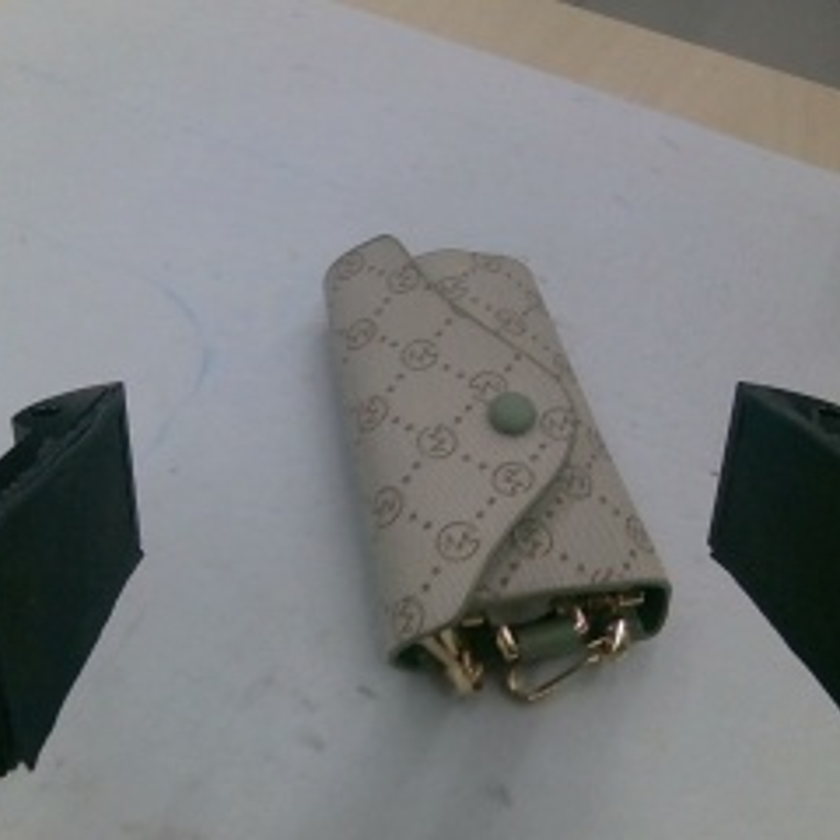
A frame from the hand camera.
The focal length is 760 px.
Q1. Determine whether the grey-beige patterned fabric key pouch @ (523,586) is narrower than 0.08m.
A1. yes

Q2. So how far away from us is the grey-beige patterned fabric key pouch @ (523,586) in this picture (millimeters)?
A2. 148

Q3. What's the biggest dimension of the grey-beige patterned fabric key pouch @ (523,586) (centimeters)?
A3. 11.5

